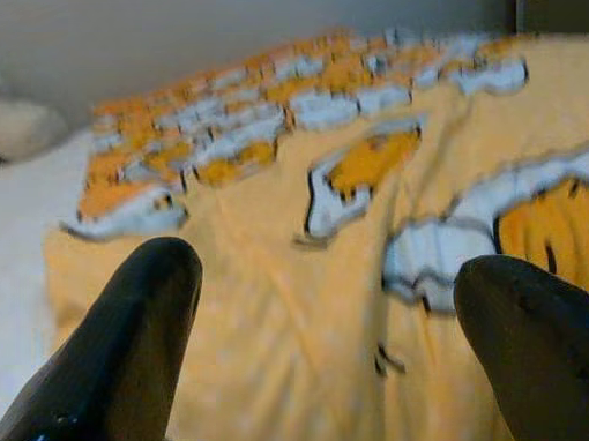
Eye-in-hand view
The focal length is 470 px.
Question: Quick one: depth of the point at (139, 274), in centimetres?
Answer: 8.5

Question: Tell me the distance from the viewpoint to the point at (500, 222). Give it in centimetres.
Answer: 38.1

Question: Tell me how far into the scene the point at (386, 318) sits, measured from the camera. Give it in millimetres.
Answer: 338

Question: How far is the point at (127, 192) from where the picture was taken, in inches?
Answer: 26.6

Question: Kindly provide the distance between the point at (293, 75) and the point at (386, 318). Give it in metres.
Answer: 0.806

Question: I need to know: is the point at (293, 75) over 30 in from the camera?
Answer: yes

